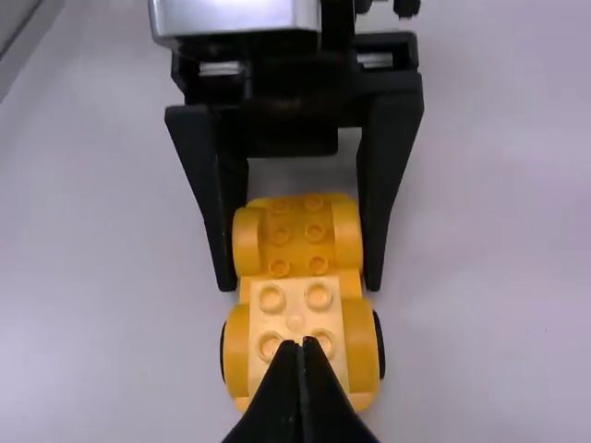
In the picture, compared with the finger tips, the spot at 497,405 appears lower.
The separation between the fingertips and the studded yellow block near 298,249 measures 62 millimetres.
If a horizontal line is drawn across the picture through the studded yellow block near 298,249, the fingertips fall below it.
